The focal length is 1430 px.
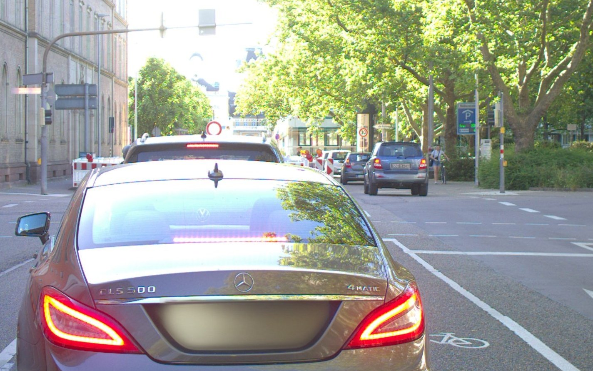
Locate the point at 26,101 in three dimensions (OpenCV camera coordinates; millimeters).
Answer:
(-10195, -3160, 53736)

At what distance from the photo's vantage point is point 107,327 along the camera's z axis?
574 cm

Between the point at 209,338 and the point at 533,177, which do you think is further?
the point at 533,177

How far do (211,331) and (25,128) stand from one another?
4880 centimetres

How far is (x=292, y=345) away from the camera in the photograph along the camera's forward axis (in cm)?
572

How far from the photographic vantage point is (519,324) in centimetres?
1245

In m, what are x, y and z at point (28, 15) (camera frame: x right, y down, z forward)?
(-10.16, -6.40, 53.79)

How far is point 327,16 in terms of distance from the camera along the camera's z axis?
72.8m

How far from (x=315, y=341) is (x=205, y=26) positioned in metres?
42.5

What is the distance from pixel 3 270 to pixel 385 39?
50358 mm

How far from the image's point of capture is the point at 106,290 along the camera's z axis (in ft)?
18.7

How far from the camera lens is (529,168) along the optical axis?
51595 millimetres

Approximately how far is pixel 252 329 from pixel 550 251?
16331 mm

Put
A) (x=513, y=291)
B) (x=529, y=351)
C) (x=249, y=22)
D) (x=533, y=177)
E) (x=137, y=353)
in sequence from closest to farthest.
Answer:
(x=137, y=353) → (x=529, y=351) → (x=513, y=291) → (x=249, y=22) → (x=533, y=177)

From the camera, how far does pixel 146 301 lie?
5676 mm

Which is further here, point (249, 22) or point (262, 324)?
point (249, 22)

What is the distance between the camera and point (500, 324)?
12.5 metres

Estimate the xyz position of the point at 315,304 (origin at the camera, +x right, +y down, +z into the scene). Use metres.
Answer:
(0.08, 0.48, 5.73)

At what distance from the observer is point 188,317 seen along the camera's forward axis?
18.7 ft

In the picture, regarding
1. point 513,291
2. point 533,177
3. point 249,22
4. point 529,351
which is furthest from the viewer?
point 533,177

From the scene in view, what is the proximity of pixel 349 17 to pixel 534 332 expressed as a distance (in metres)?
61.1

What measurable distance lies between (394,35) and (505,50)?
12044 mm

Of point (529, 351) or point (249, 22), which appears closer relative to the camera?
point (529, 351)
